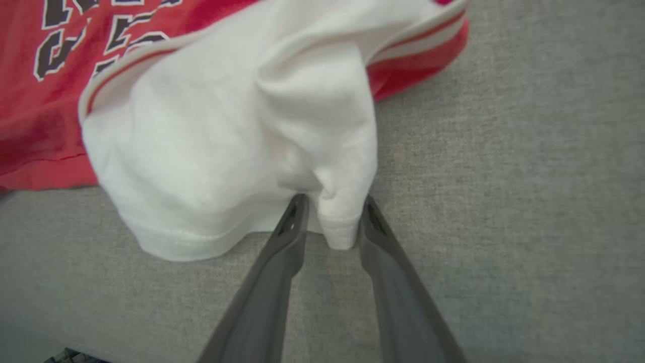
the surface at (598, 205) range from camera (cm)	7.7
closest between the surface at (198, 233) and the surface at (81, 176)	surface at (198, 233)
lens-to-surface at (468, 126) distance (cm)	9.1
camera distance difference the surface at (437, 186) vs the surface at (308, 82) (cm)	3.1
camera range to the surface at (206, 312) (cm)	11.3
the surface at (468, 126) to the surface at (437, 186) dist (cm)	2.5
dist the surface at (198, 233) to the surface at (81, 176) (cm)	10.5
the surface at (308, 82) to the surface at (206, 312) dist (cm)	11.1
